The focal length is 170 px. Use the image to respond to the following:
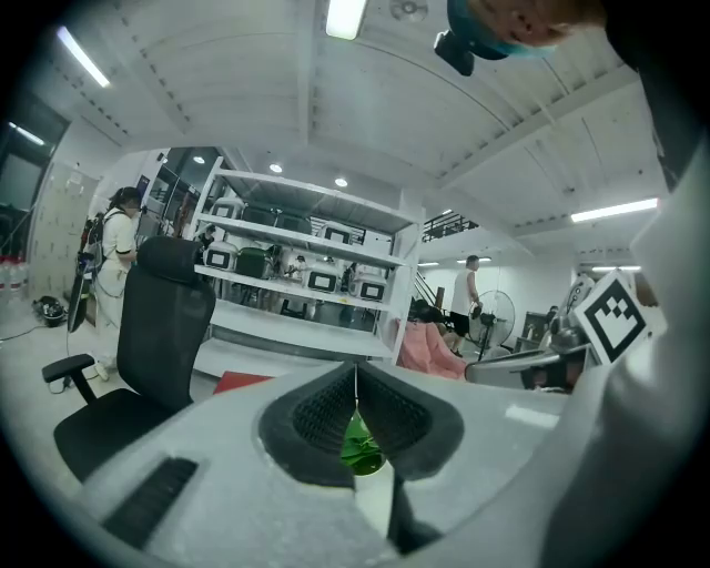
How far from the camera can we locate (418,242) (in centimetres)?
150.4

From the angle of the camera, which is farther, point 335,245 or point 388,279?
point 388,279

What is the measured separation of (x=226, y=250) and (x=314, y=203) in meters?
0.927

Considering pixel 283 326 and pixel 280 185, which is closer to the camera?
pixel 280 185

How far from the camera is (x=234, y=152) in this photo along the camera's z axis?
166.30 inches

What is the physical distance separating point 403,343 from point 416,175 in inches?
87.36

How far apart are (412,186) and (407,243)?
3.038ft

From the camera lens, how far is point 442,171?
1.971 m

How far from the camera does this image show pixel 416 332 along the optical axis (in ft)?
6.335

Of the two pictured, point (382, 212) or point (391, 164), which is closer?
point (382, 212)

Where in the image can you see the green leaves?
[358, 444]

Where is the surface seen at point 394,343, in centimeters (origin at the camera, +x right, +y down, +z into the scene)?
(38.2, 62.7, 156.6)

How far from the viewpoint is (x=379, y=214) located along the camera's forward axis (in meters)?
1.526

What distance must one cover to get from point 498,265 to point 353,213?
183.36 inches

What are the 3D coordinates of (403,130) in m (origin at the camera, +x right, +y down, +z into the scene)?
(0.542, -1.699, 1.492)

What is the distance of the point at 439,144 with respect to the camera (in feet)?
5.070

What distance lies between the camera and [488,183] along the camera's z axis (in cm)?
184.6

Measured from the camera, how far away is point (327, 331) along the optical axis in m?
1.711
